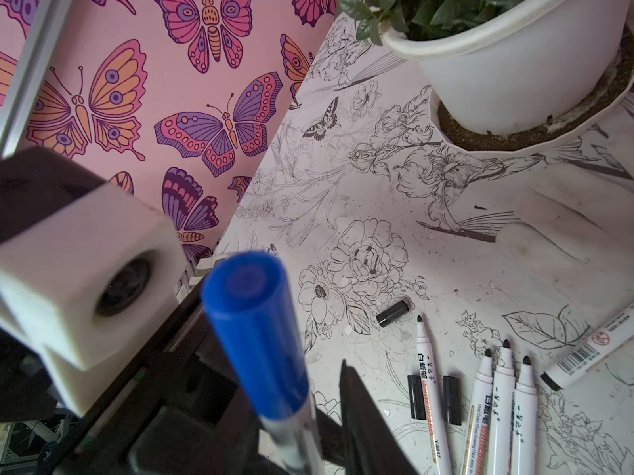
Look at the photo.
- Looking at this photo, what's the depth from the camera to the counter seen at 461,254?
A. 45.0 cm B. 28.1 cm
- B.
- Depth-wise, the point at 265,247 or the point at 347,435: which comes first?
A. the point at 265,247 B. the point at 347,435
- B.
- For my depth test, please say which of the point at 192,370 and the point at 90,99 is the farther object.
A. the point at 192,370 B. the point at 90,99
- B.
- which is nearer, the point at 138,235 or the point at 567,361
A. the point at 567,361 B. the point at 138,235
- B.
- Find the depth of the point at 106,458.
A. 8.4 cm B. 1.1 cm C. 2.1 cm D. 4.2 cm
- A.
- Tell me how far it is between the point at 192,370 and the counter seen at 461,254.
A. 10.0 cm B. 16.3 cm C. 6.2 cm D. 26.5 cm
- D.
